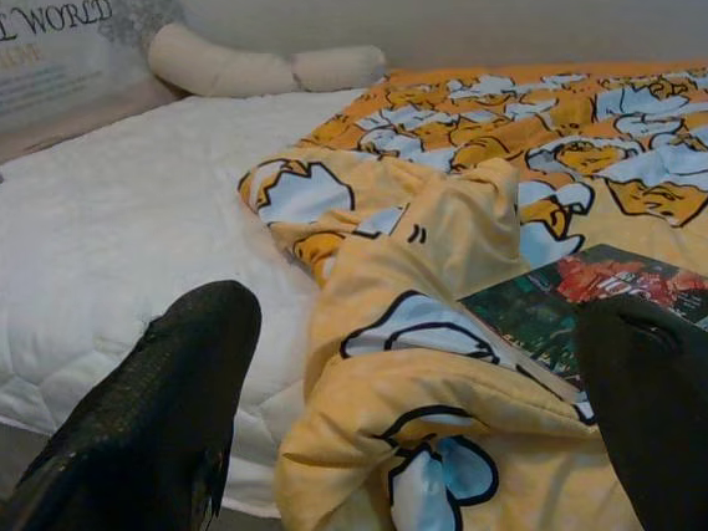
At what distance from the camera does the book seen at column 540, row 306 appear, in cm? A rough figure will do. 43 centimeters
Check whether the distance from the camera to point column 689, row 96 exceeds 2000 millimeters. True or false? false
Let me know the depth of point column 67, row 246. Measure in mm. 732 millimeters
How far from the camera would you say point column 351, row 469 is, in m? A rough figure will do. 0.32 meters
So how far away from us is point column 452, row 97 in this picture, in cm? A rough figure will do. 115 centimeters
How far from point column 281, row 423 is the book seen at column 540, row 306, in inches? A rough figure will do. 9 inches
